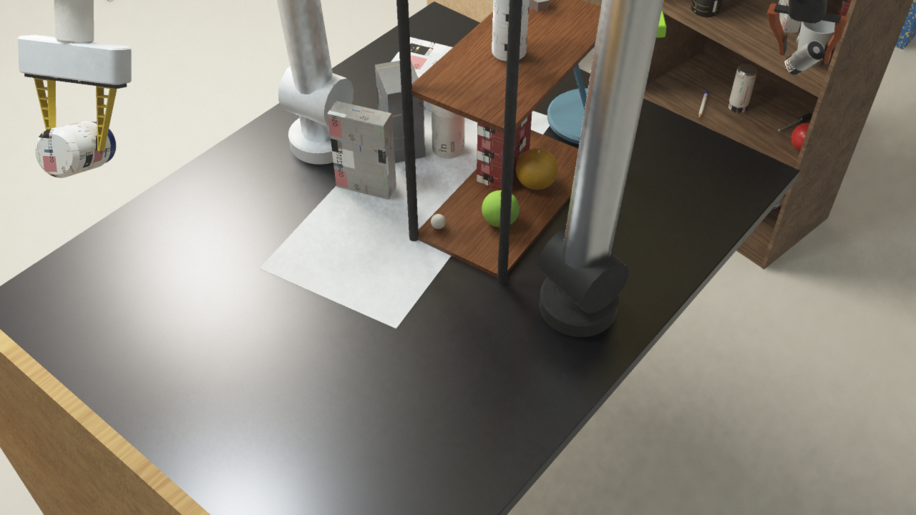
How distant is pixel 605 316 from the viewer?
1.518m

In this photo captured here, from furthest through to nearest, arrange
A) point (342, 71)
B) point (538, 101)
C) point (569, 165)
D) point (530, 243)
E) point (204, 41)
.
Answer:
1. point (204, 41)
2. point (342, 71)
3. point (569, 165)
4. point (530, 243)
5. point (538, 101)

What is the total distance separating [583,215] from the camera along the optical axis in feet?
4.538

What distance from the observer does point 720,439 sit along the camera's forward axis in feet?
7.657

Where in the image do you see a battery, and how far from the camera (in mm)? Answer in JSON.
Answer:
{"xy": [804, 57], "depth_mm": 1508}

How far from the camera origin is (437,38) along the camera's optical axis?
2.089 meters

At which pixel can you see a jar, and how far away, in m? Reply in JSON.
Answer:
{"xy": [72, 149], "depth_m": 1.237}

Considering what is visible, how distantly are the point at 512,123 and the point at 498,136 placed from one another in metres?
0.303

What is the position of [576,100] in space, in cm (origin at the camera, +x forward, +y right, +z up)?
(191.4, 23.4, 31.0)

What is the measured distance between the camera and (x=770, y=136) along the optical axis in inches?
103.37

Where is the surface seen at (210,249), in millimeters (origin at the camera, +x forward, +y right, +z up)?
(1665, -425, 13)

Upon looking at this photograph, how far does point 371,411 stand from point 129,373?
0.382m

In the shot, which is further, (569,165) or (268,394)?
(569,165)

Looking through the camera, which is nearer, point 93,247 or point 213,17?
point 93,247

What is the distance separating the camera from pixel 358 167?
171.3cm

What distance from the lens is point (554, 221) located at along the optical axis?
171.1 centimetres

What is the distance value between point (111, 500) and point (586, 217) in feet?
2.497

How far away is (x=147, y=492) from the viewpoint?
43.73 inches

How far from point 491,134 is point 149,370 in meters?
0.679
